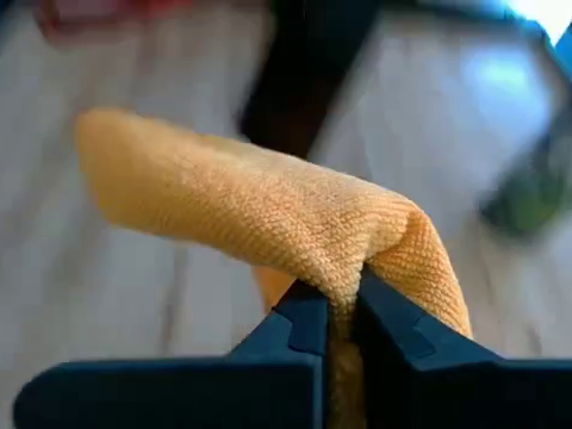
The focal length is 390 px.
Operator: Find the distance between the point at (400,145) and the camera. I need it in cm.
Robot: 47.2 centimeters.
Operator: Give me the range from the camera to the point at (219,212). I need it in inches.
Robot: 3.8 inches.
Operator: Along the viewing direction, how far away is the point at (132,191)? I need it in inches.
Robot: 4.2 inches.
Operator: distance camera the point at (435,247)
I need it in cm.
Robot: 10.0 centimeters.
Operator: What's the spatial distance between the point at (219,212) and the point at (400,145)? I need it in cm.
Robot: 41.8 centimeters.
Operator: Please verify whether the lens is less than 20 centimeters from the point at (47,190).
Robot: No.
